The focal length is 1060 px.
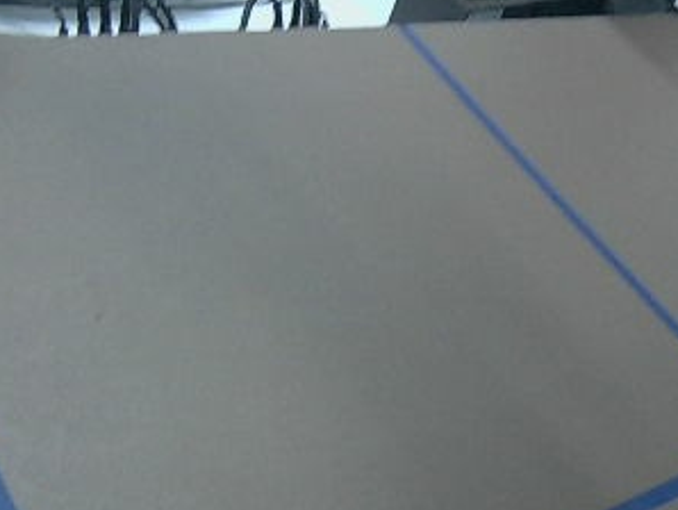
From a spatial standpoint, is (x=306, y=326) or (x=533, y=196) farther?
(x=533, y=196)

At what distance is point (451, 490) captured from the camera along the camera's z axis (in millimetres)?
475

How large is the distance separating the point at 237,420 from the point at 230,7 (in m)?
0.543

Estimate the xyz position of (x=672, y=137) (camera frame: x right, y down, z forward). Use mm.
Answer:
(256, -90, 800)

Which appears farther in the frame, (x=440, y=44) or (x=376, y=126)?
(x=440, y=44)

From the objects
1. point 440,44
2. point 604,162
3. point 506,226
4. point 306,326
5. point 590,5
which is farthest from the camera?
point 590,5

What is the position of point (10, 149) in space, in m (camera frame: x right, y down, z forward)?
(-0.168, -0.054, 0.557)

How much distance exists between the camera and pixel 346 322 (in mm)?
538

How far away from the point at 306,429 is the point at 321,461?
18 mm

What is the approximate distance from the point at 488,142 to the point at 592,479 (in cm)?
27.8

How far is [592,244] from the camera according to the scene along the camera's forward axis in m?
0.659

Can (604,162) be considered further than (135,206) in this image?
Yes

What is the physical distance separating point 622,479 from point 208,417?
0.679 ft

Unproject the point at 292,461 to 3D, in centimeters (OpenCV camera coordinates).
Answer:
(-2.0, 9.0, 46.0)

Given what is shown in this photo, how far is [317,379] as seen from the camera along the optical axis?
0.501 m

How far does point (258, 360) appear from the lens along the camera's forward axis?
49.9 cm

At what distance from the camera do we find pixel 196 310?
0.511 m

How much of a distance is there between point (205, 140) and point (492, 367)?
0.691ft

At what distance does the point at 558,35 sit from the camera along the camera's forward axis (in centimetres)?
87.2

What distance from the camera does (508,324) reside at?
0.576 meters

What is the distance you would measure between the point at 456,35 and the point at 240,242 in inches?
13.15

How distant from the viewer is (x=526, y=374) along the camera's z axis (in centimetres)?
54.8

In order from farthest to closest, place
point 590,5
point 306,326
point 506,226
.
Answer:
point 590,5
point 506,226
point 306,326
